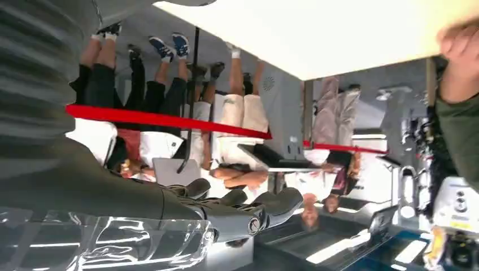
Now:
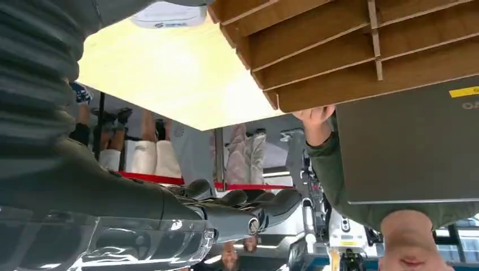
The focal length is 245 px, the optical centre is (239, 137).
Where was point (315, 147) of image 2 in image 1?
[454, 104]
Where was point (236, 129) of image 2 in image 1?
[327, 84]
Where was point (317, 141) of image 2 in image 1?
[460, 96]
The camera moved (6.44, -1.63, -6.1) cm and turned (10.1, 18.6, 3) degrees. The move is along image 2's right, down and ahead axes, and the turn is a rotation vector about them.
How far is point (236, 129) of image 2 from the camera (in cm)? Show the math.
Same point in image 1: (327, 84)
Lens distortion: small
Corrected for the turn = (327, 84) rotated by (-10.1, -18.6, -3) degrees = (241, 128)
Parallax in x = 241 - 236 = 5 px, too small to triangulate
Depth by eye ≈ 299.1 cm
